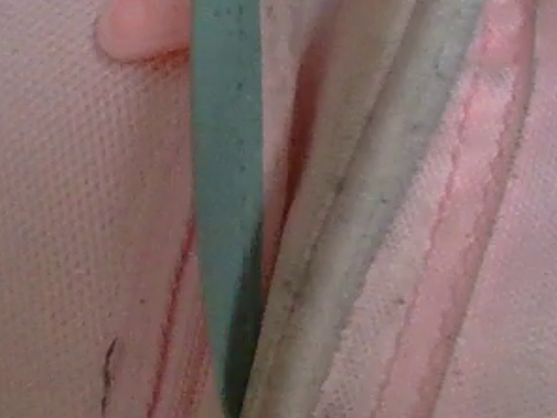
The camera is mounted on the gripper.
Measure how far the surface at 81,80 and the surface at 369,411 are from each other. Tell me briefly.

roughly 7.5 centimetres

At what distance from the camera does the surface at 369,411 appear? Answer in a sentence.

It's about 10.4 centimetres away.

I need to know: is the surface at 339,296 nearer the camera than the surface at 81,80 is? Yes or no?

yes

